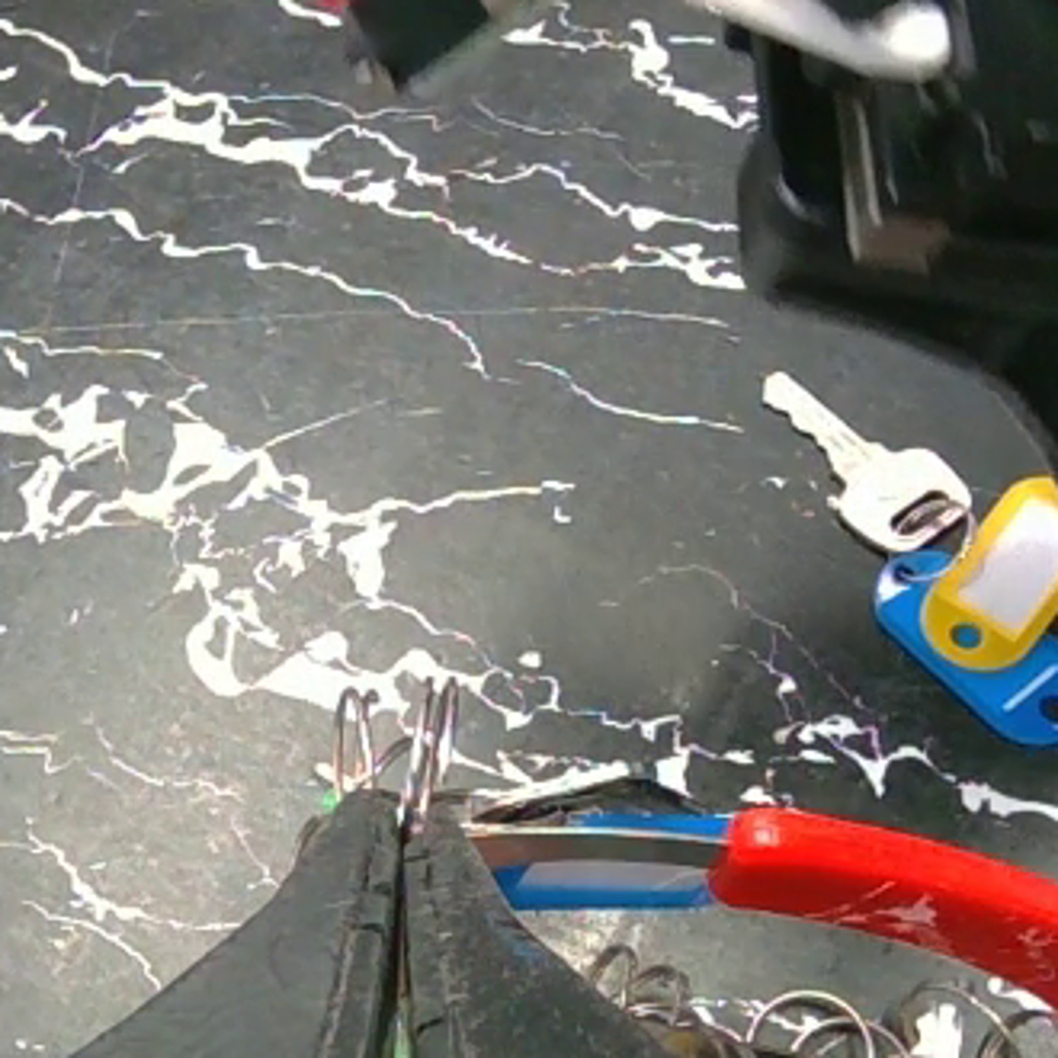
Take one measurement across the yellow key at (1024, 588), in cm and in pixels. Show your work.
True size ≈ 2.1 cm
Edge pixels: (968, 545), (1057, 613)
Size in the image = √((1057 - 968)² + (613 - 545)²) = 112 px
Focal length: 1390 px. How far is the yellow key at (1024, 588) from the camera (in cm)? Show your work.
Depth = focal length × true size / size in the image = 1390 × 2.1 / 112 = 26.1 cm
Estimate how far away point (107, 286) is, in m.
0.356
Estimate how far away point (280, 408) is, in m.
0.328
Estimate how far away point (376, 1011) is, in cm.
9.8
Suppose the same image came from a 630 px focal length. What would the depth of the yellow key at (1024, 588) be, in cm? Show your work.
Depth = focal length × true size / size in the image = 630 × 2.1 / 112 = 11.8 cm
